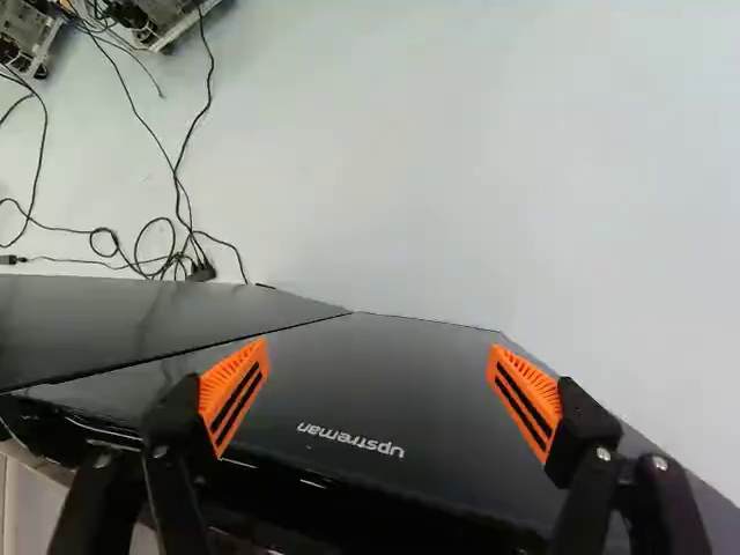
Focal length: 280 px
> Give me the depth of the surface at (383, 402). Answer in centimeters. A rough figure will do.
22cm.
> Say the depth of the surface at (594, 22). Answer in centimeters. A rough figure will do.
78cm.
> Tell me the distance from the camera to the surface at (312, 415). Answer in centimeters. A rough figure will do.
19cm.
> I'd like the distance from the camera to the surface at (616, 183). Answer in centimeters. A rough figure will do.
77cm.
